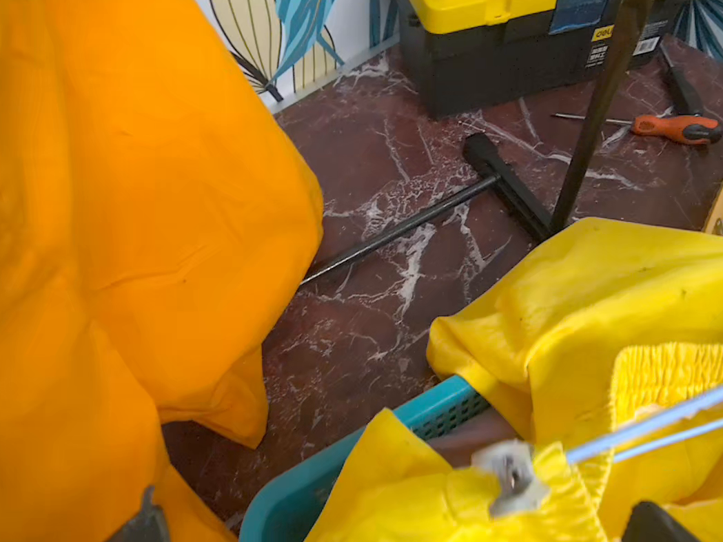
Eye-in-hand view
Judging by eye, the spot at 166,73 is 11.7 inches from the camera.
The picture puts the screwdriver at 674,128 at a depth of 21.1 inches.
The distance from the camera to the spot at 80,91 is 10.4 inches.
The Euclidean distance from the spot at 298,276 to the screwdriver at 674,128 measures 19.0 inches.
